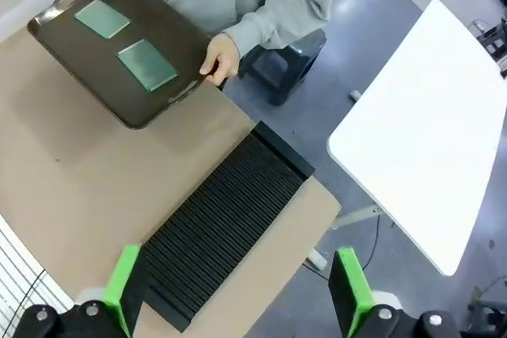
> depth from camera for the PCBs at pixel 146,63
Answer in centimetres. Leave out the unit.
68.3
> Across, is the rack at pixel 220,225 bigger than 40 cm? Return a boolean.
false
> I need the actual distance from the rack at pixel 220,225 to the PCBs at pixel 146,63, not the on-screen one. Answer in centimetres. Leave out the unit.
38.1
